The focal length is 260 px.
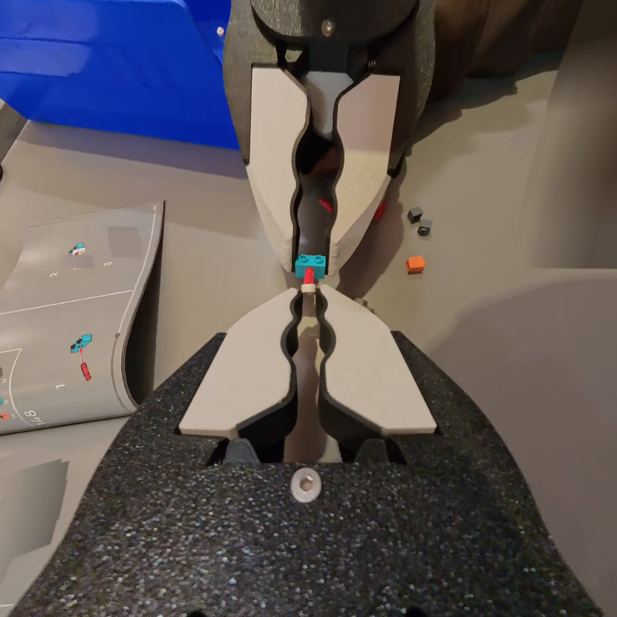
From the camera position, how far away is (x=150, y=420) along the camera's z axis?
0.065 m

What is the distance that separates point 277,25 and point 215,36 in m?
0.285

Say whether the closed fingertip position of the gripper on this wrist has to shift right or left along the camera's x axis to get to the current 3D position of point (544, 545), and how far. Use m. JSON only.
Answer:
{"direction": "right", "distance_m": 0.042}

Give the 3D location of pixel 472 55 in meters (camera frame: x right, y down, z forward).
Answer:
(0.125, -0.193, 0.197)

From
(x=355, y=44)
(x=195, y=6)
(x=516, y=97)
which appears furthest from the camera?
(x=195, y=6)

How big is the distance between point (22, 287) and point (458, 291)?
329mm

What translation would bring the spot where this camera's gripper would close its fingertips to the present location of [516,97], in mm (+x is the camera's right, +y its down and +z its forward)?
(182, -175, 81)

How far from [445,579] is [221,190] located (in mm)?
258

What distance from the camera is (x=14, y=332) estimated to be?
0.176 meters

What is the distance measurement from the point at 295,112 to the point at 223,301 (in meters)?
0.127

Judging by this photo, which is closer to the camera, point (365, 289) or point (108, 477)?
point (108, 477)

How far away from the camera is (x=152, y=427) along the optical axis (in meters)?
0.064

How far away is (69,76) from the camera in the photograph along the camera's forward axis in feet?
0.689

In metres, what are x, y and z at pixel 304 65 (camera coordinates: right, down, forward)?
(-0.002, -0.117, 0.125)

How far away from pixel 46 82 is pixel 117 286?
203 millimetres

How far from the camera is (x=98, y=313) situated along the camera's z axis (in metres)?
0.176

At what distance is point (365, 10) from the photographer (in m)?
0.108

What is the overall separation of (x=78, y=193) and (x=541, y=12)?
0.409 metres

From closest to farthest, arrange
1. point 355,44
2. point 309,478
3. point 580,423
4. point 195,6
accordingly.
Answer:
1. point 309,478
2. point 355,44
3. point 580,423
4. point 195,6

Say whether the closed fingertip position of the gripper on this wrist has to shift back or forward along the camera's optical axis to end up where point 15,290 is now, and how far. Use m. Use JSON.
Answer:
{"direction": "forward", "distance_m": 0.059}

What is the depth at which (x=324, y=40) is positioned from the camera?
0.366ft

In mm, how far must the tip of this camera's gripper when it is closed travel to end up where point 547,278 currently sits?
165

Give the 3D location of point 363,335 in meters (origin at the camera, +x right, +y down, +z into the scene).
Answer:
(0.020, 0.010, 0.094)

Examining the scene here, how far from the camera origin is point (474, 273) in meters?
0.180

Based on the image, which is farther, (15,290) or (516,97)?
(516,97)

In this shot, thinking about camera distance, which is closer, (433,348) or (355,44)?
(355,44)

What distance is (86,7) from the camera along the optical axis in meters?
0.154
